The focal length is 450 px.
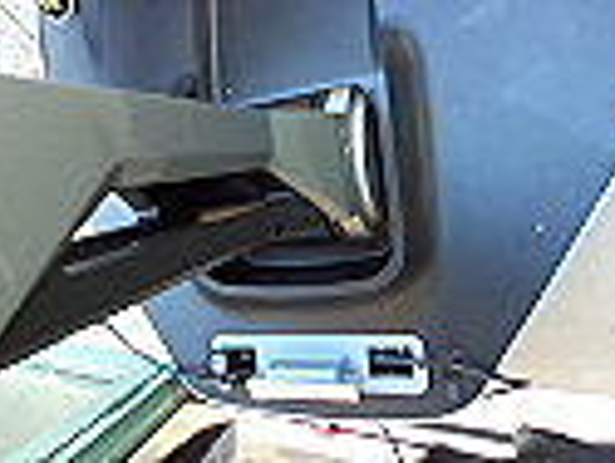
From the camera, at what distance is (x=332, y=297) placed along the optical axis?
0.41 meters

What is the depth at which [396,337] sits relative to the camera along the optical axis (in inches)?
15.55

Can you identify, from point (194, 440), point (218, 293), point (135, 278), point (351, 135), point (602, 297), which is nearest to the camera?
point (194, 440)

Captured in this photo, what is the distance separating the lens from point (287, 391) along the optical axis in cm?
43.4

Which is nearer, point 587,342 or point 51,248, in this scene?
point 51,248

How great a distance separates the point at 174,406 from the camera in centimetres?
83.6

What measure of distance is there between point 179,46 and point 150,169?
372 mm

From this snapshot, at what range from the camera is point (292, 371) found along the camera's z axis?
0.43 m

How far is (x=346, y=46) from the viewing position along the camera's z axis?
425mm

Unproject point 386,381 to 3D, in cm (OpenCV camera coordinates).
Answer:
(7.2, 13.8, 40.5)

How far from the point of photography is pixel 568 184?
346 mm

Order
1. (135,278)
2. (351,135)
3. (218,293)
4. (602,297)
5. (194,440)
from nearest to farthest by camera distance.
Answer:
(194,440) → (135,278) → (351,135) → (218,293) → (602,297)

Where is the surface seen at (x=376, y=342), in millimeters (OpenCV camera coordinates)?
(63, 101, 402)

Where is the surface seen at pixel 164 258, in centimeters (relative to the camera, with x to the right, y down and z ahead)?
(-5.9, 1.1, 18.5)

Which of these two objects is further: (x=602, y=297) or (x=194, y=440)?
(x=602, y=297)

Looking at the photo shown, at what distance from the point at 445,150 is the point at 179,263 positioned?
0.26 m

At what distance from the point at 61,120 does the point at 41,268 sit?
0.04 meters

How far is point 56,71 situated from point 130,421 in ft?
1.92

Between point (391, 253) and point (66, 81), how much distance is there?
17.43 inches

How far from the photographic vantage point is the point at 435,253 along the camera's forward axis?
37.7cm

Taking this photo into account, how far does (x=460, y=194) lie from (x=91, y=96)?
302 mm

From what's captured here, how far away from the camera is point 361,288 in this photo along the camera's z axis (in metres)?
0.38

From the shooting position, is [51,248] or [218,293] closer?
[51,248]
